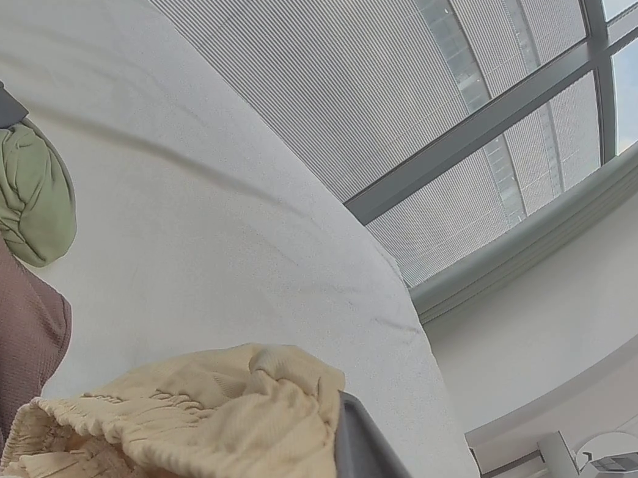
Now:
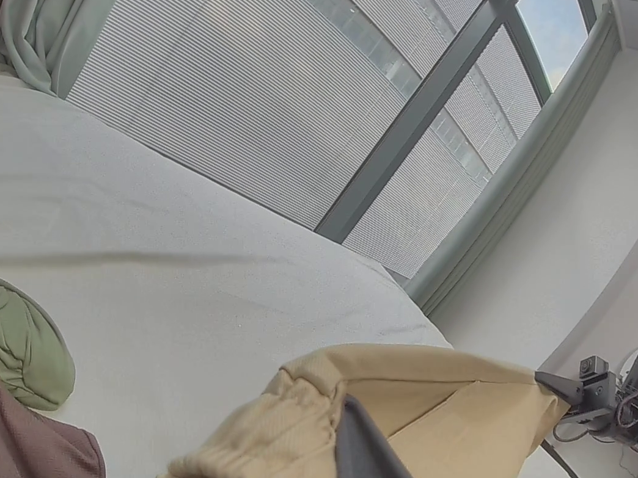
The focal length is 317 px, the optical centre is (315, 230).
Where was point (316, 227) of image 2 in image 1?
[345, 202]
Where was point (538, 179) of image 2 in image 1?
[568, 237]
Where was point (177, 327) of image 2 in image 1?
[188, 237]
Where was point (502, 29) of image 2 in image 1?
[589, 76]
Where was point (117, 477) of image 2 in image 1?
[75, 355]
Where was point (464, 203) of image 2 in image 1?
[489, 233]
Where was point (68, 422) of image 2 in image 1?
[48, 283]
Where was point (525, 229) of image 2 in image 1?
[539, 280]
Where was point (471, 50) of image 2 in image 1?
[549, 87]
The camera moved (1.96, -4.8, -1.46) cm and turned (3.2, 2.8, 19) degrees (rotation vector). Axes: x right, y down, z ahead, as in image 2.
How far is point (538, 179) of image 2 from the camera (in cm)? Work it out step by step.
Same point in image 1: (568, 237)
Lens distortion: too large to triangulate
Depth by eye ~ 186.8 cm
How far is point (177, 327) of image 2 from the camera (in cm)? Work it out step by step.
Same point in image 1: (188, 237)
Lens distortion: too large to triangulate
Depth by eye ~ 42.4 cm
